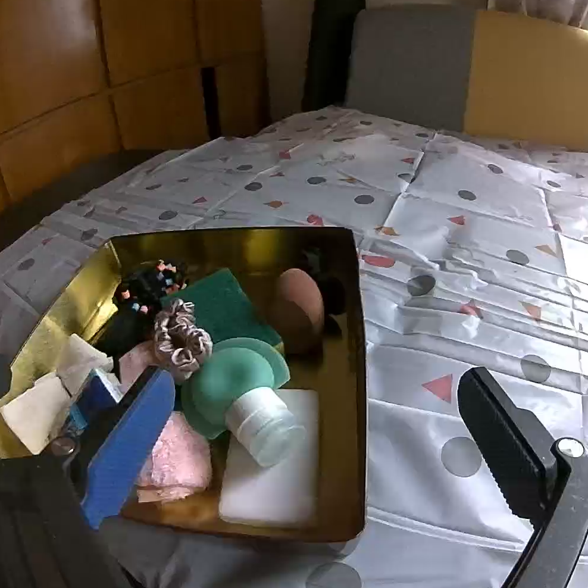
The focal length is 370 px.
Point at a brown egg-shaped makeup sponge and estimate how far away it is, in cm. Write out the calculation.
Position in the image: (299, 301)
Edges: (295, 268), (295, 353)
Apparent span = 353 − 268 = 85 px
Actual span ≈ 6.9 cm
Distance from the camera = focal length × actual span / apparent span = 370 × 6.9 / 85 = 30.0 cm
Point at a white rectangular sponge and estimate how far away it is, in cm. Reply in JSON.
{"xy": [271, 480], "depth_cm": 18.8}
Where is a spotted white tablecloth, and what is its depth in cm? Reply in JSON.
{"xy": [556, 277], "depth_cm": 36.3}
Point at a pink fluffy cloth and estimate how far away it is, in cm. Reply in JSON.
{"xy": [175, 459], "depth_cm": 18.1}
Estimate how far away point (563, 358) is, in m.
0.271
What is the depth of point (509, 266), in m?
0.381
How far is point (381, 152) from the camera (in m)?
0.651
